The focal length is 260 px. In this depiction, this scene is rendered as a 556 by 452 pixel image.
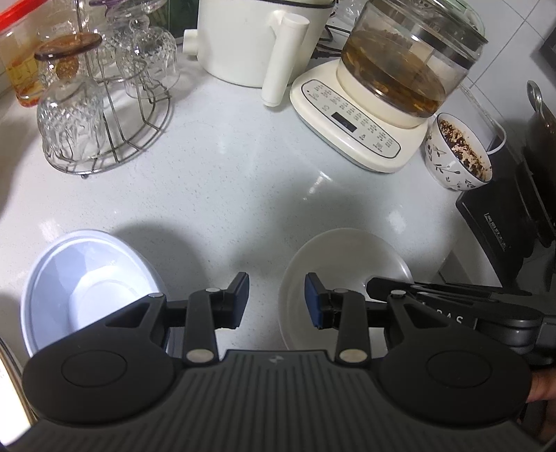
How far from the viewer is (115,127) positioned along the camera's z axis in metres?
0.23

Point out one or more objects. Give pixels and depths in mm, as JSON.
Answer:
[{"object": "white bowl", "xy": [344, 264], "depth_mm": 190}, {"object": "pale blue bowl", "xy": [87, 278], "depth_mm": 168}]

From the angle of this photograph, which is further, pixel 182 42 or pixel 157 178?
pixel 182 42

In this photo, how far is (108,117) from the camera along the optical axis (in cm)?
24.0

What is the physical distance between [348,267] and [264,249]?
0.247ft

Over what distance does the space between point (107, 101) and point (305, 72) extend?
25.9cm

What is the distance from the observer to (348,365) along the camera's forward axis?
0.06 metres

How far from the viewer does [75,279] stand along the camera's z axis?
156 mm

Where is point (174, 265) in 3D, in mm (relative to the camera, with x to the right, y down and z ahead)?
(-85, 39, 202)

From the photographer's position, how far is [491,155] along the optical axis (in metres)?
0.42

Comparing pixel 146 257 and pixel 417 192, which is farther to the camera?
pixel 417 192

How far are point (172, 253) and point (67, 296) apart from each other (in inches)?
4.05

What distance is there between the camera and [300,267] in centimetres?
17.5

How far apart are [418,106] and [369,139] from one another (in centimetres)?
8.5

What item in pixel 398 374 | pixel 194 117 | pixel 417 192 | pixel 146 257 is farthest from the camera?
pixel 417 192

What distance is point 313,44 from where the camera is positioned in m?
0.28

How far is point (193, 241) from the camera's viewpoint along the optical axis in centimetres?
21.5

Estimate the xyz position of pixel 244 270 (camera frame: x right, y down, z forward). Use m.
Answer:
(-0.027, 0.044, 0.215)
